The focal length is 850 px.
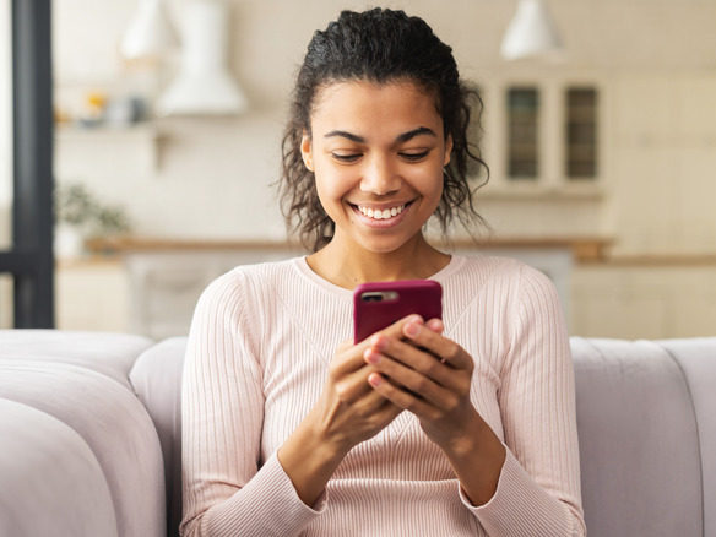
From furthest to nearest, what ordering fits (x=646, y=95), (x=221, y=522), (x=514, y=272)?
(x=646, y=95), (x=514, y=272), (x=221, y=522)

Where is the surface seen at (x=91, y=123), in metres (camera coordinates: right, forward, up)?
(-1.99, 6.34, 1.08)

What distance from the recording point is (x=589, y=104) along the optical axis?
6365 millimetres

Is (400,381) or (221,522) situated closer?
(400,381)

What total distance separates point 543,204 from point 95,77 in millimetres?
3621

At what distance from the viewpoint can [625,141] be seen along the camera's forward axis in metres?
6.33

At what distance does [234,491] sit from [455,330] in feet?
1.21

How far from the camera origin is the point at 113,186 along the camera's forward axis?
21.6ft

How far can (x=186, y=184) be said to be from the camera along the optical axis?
666cm

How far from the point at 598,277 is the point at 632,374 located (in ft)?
16.1

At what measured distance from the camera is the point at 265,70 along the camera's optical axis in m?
6.69

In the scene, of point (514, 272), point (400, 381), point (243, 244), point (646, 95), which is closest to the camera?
point (400, 381)

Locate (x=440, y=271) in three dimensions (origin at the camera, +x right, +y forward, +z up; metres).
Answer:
(0.12, 1.26, 0.00)

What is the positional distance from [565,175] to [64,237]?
147 inches

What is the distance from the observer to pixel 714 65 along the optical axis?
6.67m

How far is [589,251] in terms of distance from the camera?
6061 mm

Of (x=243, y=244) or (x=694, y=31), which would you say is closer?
(x=243, y=244)

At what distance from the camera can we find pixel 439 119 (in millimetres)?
1148

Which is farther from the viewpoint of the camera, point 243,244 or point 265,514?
point 243,244

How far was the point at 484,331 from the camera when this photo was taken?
118cm

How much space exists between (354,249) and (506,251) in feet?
12.1

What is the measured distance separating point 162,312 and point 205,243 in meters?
0.48

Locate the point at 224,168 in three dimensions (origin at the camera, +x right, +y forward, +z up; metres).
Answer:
(-1.05, 6.68, 0.79)
